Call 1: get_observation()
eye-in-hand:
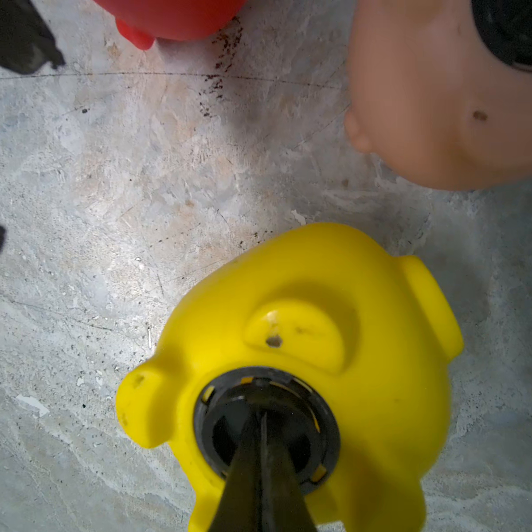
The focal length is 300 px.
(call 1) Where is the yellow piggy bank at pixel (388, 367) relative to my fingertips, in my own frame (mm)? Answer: 37 millimetres to the right; 25 millimetres up; 1 millimetre forward
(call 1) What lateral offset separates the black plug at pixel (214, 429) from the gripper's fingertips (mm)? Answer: 13 millimetres to the left
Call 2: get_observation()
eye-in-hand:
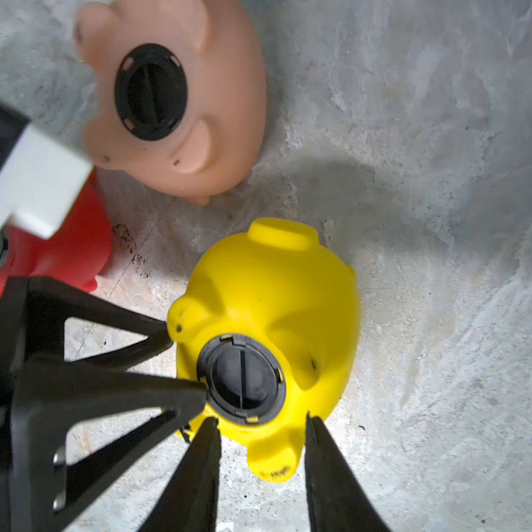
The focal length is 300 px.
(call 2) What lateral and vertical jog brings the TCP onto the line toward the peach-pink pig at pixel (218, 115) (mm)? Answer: 21 millimetres to the left; 82 millimetres up
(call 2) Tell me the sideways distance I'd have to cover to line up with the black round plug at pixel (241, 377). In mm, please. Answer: 8 millimetres to the left
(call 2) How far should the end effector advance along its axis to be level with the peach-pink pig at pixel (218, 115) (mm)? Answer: 107 millimetres
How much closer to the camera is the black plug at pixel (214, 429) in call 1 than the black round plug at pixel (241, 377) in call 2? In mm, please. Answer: 57 millimetres
